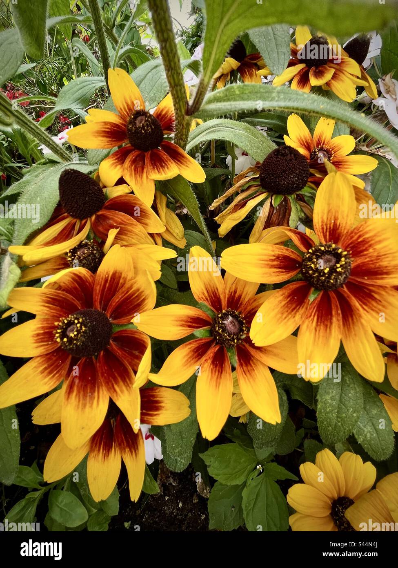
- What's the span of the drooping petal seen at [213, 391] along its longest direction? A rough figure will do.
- Around 4 cm.
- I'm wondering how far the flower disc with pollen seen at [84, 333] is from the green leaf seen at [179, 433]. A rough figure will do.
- Around 7 cm.
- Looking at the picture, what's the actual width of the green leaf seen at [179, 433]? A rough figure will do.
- Around 2 cm.
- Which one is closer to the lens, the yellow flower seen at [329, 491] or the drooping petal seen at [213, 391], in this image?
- The drooping petal.
